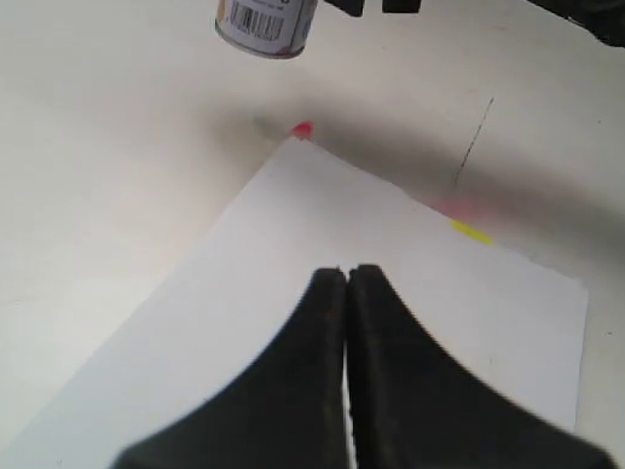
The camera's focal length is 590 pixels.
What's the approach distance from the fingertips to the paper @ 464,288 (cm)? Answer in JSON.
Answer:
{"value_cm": 23.0}
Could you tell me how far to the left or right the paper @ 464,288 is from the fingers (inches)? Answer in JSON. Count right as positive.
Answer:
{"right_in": 3.0}
